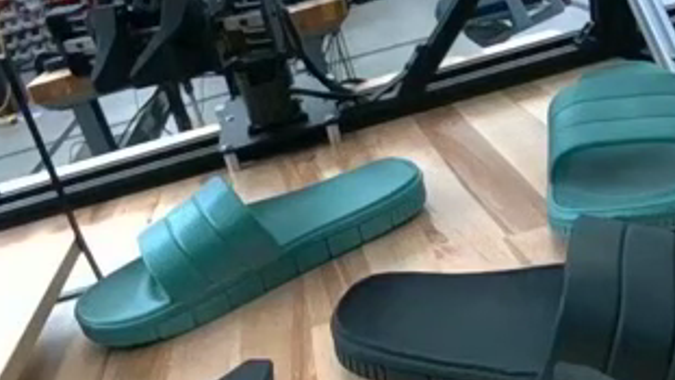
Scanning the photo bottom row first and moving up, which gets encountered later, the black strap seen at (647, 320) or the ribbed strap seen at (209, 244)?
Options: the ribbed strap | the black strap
the ribbed strap
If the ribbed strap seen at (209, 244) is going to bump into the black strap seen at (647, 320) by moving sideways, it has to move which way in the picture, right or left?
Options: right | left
right
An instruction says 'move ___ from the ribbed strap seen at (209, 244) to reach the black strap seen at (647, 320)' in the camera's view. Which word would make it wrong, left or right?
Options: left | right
left
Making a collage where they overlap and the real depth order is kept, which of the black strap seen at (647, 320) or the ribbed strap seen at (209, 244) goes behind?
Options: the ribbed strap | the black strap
the ribbed strap
